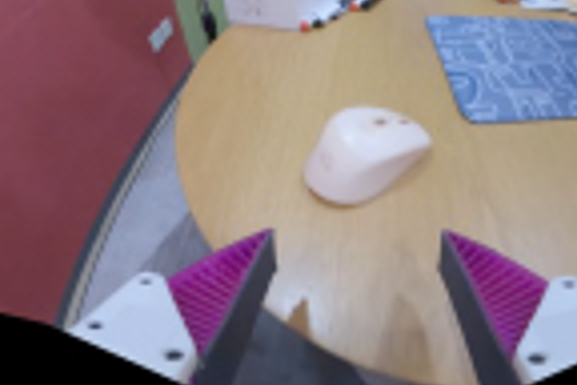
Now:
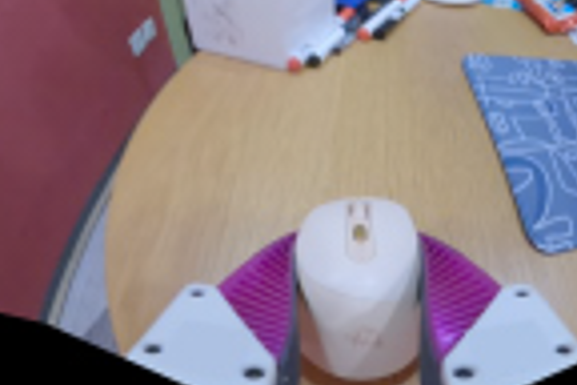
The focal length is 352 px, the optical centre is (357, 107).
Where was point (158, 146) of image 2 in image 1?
[211, 79]
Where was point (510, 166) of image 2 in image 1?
[452, 76]
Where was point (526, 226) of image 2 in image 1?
[461, 107]
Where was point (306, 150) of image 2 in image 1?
[315, 72]
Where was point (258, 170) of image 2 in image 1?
[283, 84]
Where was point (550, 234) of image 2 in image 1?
[478, 112]
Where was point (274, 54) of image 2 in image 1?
[290, 20]
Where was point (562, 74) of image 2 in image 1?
[505, 26]
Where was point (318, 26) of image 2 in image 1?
[321, 1]
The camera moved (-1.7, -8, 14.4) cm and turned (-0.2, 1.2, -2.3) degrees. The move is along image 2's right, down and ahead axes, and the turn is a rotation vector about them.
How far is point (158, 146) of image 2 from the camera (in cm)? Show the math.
In image 1: (211, 79)
Lens distortion: too large to triangulate
Depth ≈ 27.5 cm
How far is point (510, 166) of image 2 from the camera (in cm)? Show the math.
In image 1: (452, 76)
Lens distortion: too large to triangulate
Depth ≈ 25.7 cm
